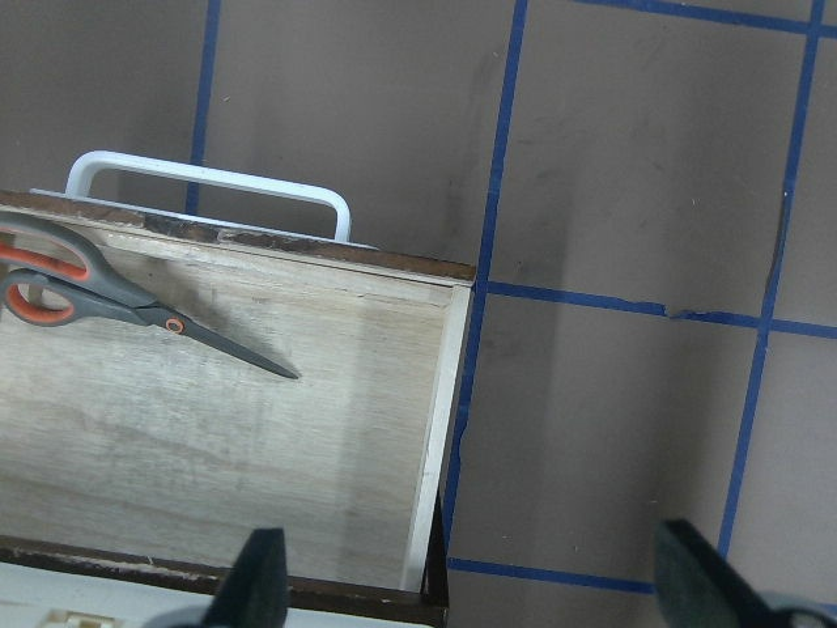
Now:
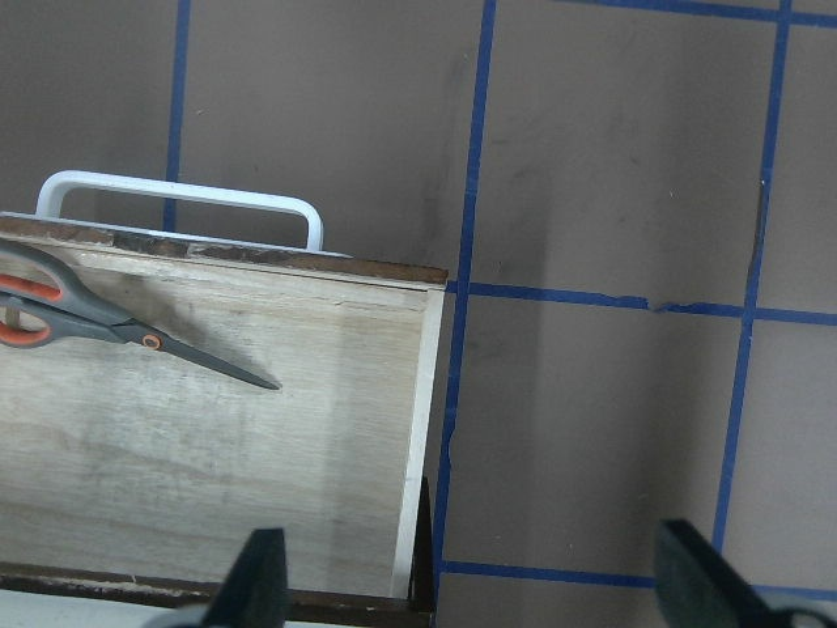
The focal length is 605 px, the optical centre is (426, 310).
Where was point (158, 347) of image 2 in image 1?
[181, 331]
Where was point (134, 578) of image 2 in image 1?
[150, 560]
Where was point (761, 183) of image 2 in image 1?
[784, 195]
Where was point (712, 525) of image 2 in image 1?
[718, 534]
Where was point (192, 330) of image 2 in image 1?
[214, 316]
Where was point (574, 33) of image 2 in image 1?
[604, 37]
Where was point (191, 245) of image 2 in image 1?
[221, 230]
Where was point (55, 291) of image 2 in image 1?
[81, 270]
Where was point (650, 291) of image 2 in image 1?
[668, 297]
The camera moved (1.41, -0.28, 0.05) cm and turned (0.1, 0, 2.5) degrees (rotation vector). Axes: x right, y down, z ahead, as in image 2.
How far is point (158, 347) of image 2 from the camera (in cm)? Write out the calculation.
In image 1: (181, 331)
Lens distortion: small
With the camera's turn undone = (181, 331) rotated by (-0.1, 0, -2.5) degrees = (182, 343)
Shift in x = 182 − 158 = 24 px
Pixels from centre = 182 − 426 = -244 px
Depth = (focal length × move right − pixels from centre × move ahead) / shift = (605 × 1.41 − (-244) × 0.05) / 24 = (853.05 − (-12.2)) / 24 = 865.25 / 24 = 36.1 cm
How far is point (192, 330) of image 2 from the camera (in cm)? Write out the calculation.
In image 1: (214, 316)
Lens distortion: small
With the camera's turn undone = (214, 316) rotated by (-0.1, 0, -2.5) degrees = (214, 326)
Shift in x = 214 − 192 = 22 px
Pixels from centre = 214 − 426 = -212 px
Depth = (focal length × move right − pixels from centre × move ahead) / shift = (605 × 1.41 − (-212) × 0.05) / 22 = (853.05 − (-10.6)) / 22 = 863.65 / 22 = 39.3 cm
